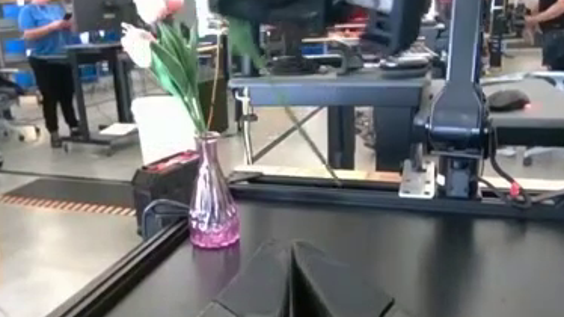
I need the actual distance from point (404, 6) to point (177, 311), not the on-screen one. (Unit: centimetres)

roughly 36.9 cm

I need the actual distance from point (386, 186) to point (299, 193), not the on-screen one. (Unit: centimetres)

roughly 14.0 cm

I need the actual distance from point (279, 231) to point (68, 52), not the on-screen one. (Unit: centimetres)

roughly 389.1 cm

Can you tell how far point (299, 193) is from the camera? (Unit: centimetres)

roughly 79.2 cm

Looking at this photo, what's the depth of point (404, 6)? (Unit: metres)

roughly 0.302 m

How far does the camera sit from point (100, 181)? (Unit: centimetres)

roughly 357.2 cm

